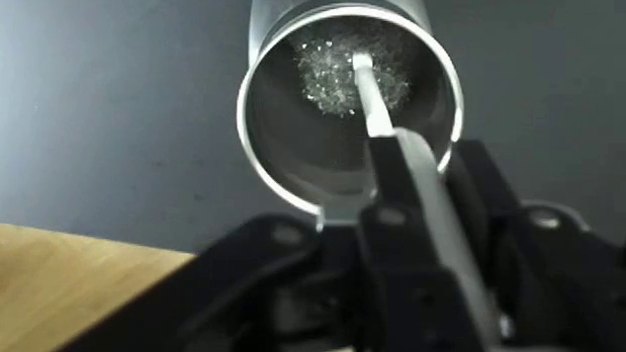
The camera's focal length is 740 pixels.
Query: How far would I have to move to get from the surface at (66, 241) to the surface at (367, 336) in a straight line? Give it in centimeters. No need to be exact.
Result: 142 cm
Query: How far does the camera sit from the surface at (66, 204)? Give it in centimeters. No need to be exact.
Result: 56 cm
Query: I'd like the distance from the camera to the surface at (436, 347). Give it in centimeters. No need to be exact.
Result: 9 cm
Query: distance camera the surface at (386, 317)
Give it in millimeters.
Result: 96 mm
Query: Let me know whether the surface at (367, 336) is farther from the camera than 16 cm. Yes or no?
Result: No
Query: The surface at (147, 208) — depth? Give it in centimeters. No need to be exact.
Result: 56 cm
